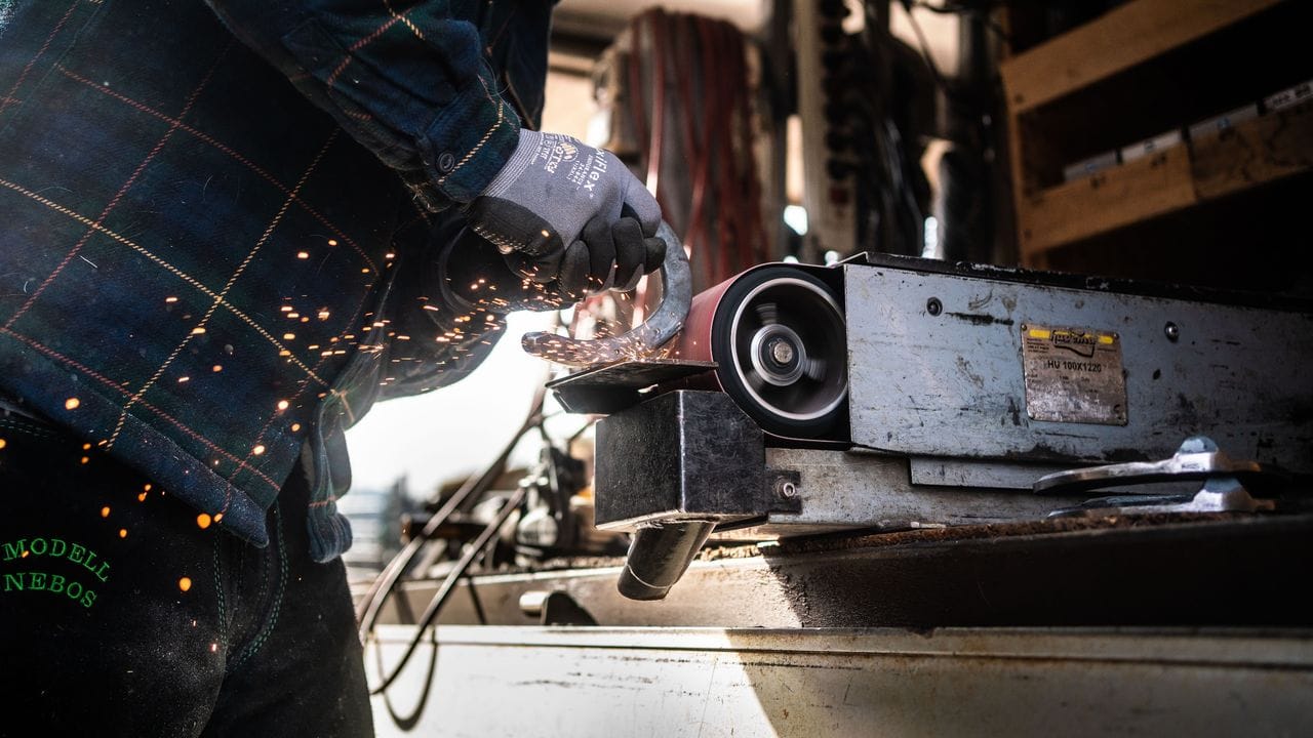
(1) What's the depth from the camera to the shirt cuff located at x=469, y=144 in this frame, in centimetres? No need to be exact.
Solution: 103 centimetres
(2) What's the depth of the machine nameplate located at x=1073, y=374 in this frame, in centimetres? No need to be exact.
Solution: 116 centimetres
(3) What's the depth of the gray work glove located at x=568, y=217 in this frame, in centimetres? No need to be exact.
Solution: 108 centimetres
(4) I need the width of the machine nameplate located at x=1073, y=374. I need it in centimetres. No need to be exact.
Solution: 9 centimetres
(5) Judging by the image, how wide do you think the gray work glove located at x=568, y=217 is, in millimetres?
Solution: 108 millimetres
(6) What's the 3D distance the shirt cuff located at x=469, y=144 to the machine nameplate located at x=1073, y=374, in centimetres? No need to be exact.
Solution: 50 centimetres
